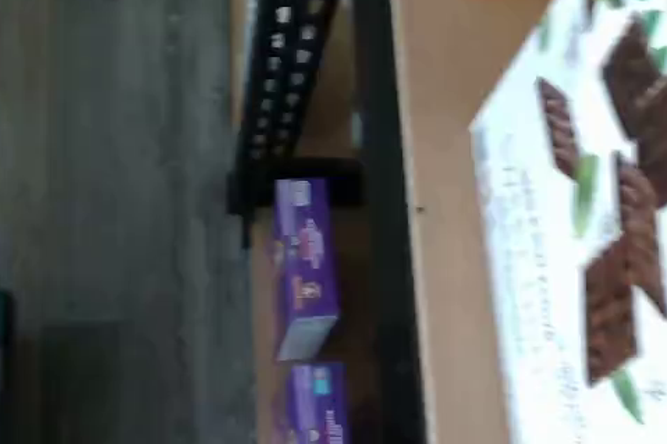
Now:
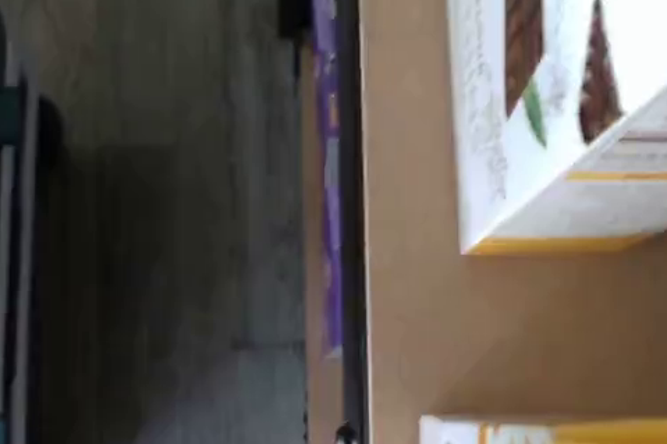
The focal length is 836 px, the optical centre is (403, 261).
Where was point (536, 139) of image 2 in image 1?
[630, 416]
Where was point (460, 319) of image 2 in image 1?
out of view
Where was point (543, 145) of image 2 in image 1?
[640, 422]
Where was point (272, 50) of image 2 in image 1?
[222, 226]
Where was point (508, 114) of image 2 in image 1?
[591, 385]
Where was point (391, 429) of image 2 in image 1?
out of view
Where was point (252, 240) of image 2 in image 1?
[201, 413]
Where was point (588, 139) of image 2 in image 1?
out of view
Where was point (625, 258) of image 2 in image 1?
out of view
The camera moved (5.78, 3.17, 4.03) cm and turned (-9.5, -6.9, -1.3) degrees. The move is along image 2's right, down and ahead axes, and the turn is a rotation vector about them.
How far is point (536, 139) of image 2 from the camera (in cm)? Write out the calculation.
In image 1: (630, 416)
Lens distortion: small
Corrected for the turn = (630, 416) rotated by (9.5, 6.9, 1.3) degrees = (735, 285)
Parallax in x = 735 - 536 = 199 px
Pixels from centre = 735 - 403 = 332 px
Depth = (focal length × move right - pixels from centre × move ahead) / parallax = (836 × 5.78 - 332 × 4.03) / 199 = (4832.08 - 1337.96) / 199 = 3494.12 / 199 = 17.6 cm
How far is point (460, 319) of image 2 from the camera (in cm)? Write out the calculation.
In image 1: out of view, so can't triangulate
Depth ≈ 25.6 cm
